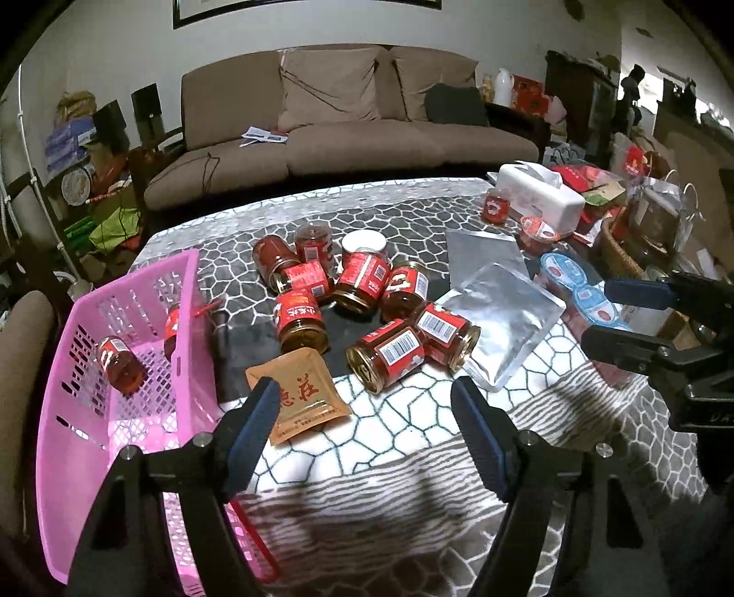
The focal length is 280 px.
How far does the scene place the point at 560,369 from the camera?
25.7 centimetres

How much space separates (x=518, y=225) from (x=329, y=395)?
47.2 cm

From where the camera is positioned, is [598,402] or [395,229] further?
[395,229]

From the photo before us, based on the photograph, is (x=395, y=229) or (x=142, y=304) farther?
(x=395, y=229)

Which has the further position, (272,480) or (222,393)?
(222,393)

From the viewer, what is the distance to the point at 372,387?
24.2cm

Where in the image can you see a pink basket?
(114,413)

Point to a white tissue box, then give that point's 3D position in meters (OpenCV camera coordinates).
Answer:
(541, 193), at (0.314, -0.208, 0.410)

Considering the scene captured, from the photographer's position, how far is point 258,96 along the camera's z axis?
1020 millimetres

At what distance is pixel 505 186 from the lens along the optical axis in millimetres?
467

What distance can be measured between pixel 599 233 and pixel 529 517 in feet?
2.040

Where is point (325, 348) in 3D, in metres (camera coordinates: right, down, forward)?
(-0.039, 0.039, 0.275)

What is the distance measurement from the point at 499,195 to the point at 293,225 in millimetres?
365

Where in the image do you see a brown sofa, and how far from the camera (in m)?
(344, 133), 0.879 m

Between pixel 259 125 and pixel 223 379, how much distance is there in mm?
1341

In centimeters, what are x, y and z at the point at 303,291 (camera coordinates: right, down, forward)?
(-6.3, -1.8, 28.1)

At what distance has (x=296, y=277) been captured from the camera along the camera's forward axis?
291 millimetres

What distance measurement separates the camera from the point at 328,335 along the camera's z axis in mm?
293

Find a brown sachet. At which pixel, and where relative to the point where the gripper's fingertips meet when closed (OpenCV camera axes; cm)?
(300, 399), offset (-5.2, 3.8, 8.5)

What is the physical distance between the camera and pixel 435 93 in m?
1.147

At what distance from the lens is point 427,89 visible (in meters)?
1.139
